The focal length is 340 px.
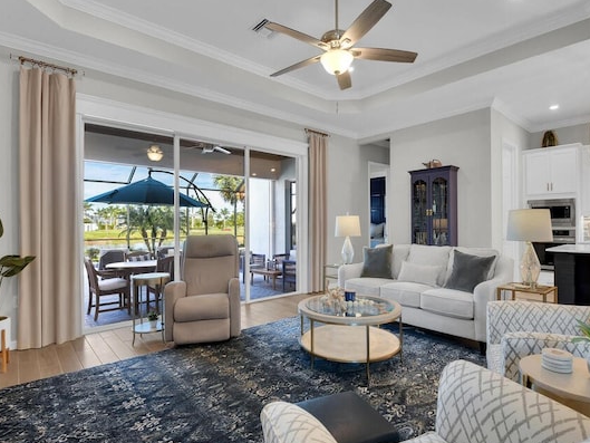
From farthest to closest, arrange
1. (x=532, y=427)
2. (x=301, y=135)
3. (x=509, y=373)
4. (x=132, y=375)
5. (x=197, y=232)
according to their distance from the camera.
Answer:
(x=301, y=135) → (x=197, y=232) → (x=132, y=375) → (x=509, y=373) → (x=532, y=427)

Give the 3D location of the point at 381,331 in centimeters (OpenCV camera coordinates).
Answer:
(87, 110, 332)

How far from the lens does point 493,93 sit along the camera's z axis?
14.7ft

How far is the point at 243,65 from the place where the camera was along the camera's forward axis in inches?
170

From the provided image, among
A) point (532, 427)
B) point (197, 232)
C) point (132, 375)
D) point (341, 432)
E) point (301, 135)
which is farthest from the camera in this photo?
point (301, 135)

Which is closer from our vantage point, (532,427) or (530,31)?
(532,427)

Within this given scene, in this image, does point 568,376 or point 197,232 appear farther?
point 197,232

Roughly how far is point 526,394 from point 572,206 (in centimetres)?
582

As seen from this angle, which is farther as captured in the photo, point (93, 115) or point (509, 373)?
point (93, 115)

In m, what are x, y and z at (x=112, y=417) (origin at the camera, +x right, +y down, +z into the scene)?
(-1.13, 1.22, 2.13)

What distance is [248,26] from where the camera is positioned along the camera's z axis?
3537 millimetres

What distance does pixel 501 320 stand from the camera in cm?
219

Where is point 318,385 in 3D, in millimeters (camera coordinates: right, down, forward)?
(177, 1215, 2484)

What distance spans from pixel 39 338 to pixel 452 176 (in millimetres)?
5450

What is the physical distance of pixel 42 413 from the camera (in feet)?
7.20

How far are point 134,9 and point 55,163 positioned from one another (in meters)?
1.71

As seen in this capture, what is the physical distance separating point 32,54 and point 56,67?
8.1 inches

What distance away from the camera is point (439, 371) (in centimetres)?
267

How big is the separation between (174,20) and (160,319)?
3198mm

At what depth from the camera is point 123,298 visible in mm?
4514

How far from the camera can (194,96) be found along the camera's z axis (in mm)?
4522

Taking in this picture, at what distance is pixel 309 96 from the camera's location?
512 centimetres

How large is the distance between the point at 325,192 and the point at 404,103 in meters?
1.93
